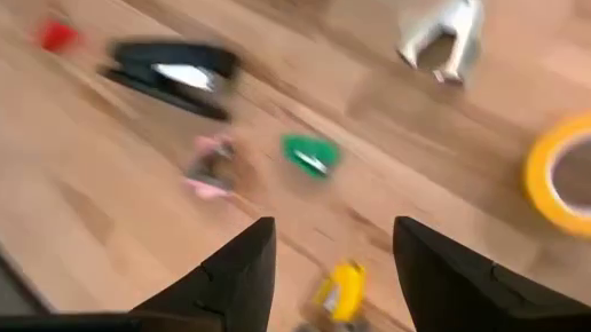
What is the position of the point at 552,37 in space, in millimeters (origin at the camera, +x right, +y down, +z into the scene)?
(145, -73, 204)

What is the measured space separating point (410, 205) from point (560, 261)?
0.287 ft

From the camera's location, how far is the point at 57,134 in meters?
0.395

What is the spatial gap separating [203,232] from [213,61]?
5.48 inches

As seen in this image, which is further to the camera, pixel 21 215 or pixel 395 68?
pixel 21 215

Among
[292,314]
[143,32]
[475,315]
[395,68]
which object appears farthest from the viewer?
[143,32]

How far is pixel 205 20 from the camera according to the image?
1.019 feet

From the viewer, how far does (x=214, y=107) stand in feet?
0.966

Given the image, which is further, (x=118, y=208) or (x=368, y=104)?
(x=118, y=208)

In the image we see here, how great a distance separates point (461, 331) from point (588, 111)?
0.192 meters

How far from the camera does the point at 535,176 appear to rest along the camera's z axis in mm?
186

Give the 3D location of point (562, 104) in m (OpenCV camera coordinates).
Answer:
(0.150, -0.034, 0.202)

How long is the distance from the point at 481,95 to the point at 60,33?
0.389 metres

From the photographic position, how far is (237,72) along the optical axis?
294 mm

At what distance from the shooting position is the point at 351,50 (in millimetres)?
256

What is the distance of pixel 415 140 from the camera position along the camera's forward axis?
23.7 centimetres

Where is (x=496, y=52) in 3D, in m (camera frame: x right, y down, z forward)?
(0.120, -0.068, 0.217)

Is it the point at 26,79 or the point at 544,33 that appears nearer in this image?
the point at 544,33

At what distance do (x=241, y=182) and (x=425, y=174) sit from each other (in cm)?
14.0

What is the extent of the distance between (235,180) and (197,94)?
0.073m

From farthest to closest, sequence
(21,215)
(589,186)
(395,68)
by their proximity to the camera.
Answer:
(21,215) → (395,68) → (589,186)

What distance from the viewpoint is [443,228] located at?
0.754 ft

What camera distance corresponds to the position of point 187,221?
31.9 cm
